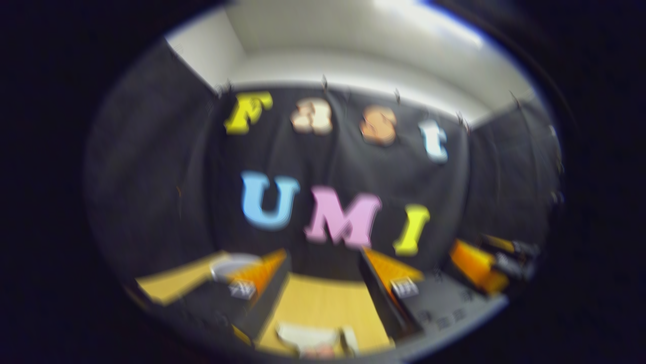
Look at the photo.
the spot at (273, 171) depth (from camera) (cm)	57
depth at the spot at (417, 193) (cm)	51
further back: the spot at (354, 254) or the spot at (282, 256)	spot at (354, 254)
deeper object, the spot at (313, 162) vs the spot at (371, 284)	spot at (313, 162)
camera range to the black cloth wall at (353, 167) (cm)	54
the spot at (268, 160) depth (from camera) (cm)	57
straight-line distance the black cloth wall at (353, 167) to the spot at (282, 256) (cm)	46
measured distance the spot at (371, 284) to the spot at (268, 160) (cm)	57
